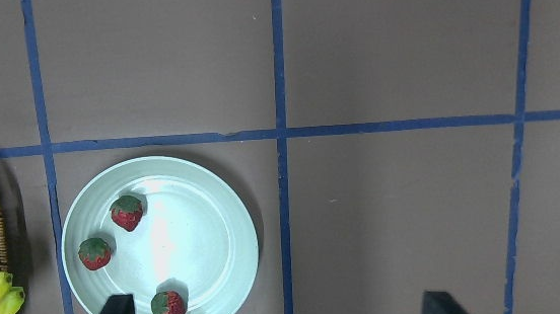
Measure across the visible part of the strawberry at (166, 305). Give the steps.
Real size ≈ 3.6 cm
Edges: (151, 305), (186, 305)
Size in the image = 186 − 151 = 35 px
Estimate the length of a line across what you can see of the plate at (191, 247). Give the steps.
Real size ≈ 19.7 cm
Edges: (72, 203), (247, 293)
Size in the image = √((247 − 72)² + (293 − 203)²) = 197 px
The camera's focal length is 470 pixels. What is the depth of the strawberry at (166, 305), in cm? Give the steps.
Depth = focal length × real size / size in the image = 470 × 3.6 / 35 = 48.3 cm
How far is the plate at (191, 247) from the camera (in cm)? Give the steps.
Depth = focal length × real size / size in the image = 470 × 19.7 / 197 = 47.0 cm
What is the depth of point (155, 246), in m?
0.498
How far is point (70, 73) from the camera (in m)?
0.466
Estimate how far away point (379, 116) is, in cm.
47.4
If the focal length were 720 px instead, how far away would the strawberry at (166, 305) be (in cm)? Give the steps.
Depth = focal length × real size / size in the image = 720 × 3.6 / 35 = 74.1 cm
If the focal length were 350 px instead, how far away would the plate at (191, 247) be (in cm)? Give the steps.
Depth = focal length × real size / size in the image = 350 × 19.7 / 197 = 35.0 cm
